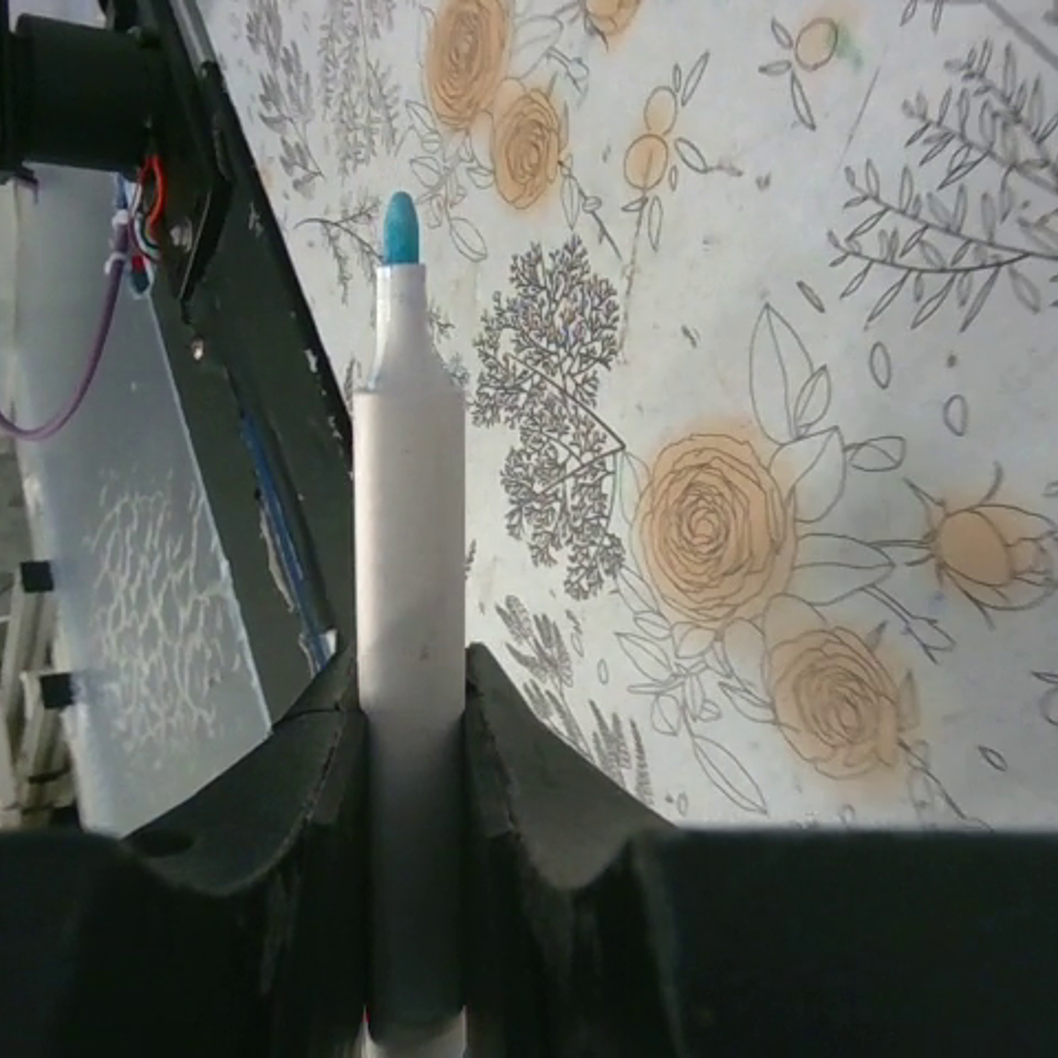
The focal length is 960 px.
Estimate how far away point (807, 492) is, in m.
0.170
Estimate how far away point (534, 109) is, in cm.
22.8
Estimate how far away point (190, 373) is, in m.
0.448
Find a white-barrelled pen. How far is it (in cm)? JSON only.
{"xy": [406, 508], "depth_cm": 10.6}
